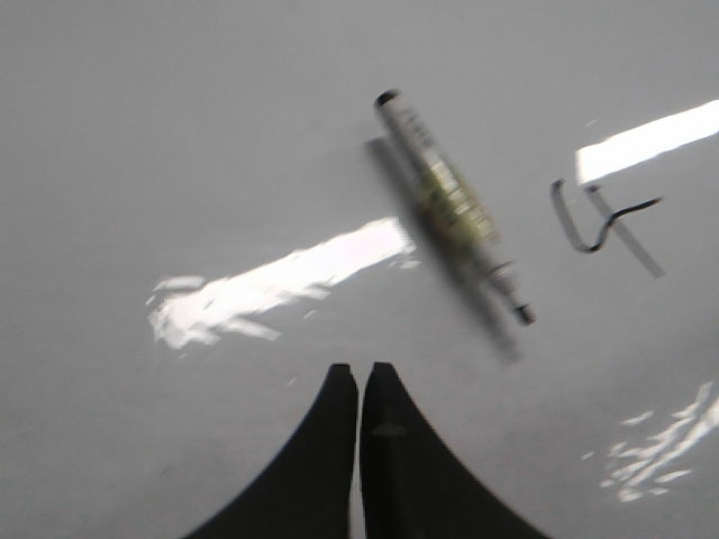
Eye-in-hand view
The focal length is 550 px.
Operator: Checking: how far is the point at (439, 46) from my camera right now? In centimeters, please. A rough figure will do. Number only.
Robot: 34
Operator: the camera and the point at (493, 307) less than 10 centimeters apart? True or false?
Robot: False
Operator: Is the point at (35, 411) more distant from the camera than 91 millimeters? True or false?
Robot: True
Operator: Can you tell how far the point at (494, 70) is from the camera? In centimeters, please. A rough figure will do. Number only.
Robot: 34
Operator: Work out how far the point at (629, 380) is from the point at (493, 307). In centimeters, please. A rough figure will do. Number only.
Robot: 7
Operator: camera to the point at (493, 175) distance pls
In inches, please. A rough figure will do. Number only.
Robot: 11
